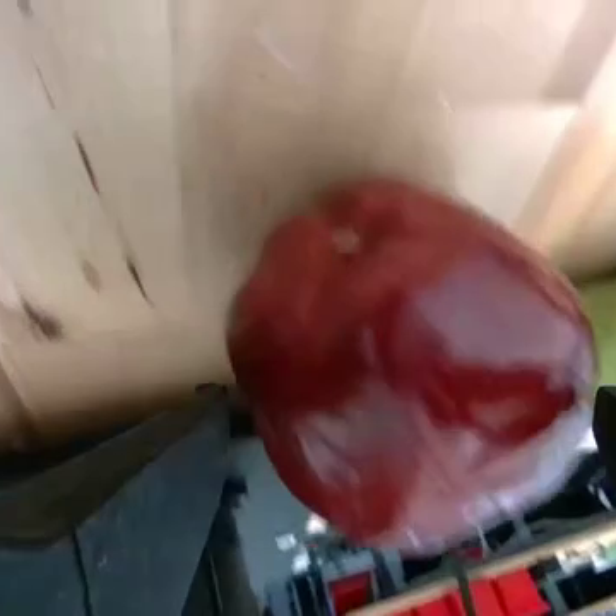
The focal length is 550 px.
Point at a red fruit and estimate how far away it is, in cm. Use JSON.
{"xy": [413, 341], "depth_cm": 9.4}
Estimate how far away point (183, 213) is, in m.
0.120
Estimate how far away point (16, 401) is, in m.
0.150
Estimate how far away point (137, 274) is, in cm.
12.9
